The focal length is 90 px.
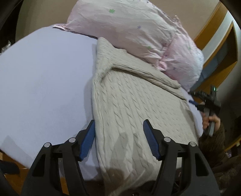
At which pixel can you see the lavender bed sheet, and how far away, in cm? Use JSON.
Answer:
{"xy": [45, 78], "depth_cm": 11.6}

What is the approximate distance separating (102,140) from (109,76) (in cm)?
13.6

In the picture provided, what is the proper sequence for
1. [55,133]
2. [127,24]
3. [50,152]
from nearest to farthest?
[50,152] → [55,133] → [127,24]

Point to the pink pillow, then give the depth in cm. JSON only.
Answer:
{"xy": [128, 30], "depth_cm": 30.7}

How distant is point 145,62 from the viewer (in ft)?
1.438

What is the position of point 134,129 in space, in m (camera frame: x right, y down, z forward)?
(0.023, 0.052, 0.144)

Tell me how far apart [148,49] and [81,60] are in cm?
34.8

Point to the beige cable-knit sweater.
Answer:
(132,108)

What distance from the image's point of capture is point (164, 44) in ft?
1.346

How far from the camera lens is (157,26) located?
1.004ft

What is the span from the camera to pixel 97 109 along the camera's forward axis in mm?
121

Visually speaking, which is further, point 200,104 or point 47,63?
point 200,104

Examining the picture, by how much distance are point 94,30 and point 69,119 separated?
349 mm

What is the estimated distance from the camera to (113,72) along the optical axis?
213mm

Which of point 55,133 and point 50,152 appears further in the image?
point 55,133

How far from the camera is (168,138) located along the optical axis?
0.237 ft

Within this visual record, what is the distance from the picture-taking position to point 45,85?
0.359 ft

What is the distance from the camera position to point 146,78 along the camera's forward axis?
0.923 feet

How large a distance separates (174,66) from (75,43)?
57.4cm

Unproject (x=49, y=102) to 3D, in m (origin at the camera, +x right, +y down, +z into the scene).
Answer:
(-0.100, 0.005, 0.102)
